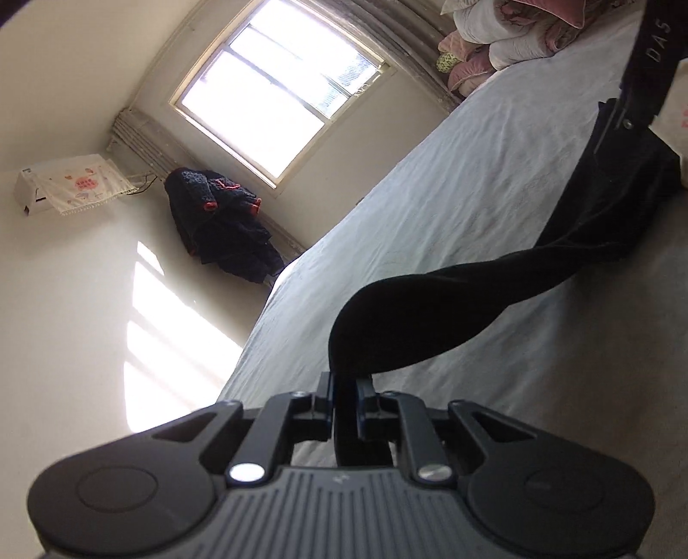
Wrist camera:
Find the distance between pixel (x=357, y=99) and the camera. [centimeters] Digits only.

205.1

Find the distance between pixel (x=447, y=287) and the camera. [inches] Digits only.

6.2

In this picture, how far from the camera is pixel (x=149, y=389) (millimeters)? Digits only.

1304

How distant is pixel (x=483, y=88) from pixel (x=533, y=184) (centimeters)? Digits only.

110.2

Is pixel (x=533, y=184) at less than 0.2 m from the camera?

no

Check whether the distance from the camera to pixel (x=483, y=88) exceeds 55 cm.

yes

